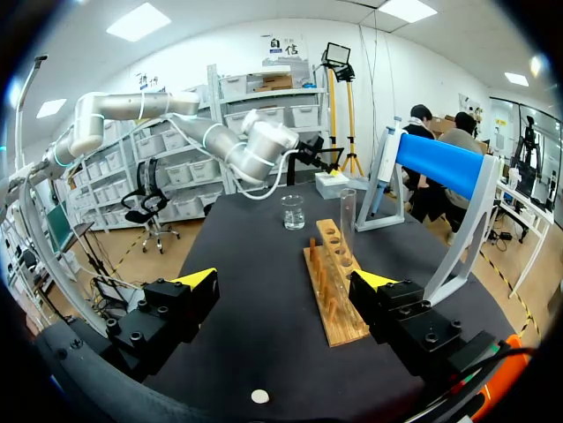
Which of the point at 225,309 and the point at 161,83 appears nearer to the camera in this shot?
the point at 225,309

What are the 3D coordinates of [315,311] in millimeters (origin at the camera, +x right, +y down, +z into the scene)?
(59, 176, 290)

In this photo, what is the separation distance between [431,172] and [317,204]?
436 mm

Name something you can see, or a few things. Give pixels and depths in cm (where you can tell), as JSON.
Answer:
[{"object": "tube", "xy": [348, 210], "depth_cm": 23.0}, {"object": "stopper", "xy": [258, 396]}, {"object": "rack", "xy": [333, 291], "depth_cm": 29.1}]

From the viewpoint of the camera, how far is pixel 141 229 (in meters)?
2.210

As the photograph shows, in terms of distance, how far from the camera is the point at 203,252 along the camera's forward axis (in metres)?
0.479

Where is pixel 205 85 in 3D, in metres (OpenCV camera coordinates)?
(-0.823, -1.335, 1.530)

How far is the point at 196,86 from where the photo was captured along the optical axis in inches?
58.80

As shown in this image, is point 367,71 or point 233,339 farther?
point 367,71

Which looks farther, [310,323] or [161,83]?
[161,83]

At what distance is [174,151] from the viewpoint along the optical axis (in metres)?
1.757

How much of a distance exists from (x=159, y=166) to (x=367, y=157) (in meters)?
2.899

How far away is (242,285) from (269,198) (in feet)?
1.444

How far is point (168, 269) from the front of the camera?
4.809ft

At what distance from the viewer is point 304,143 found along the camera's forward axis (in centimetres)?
61.3

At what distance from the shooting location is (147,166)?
1.615 meters

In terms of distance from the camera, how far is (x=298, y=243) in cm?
47.4

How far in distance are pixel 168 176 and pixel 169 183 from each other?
92 millimetres
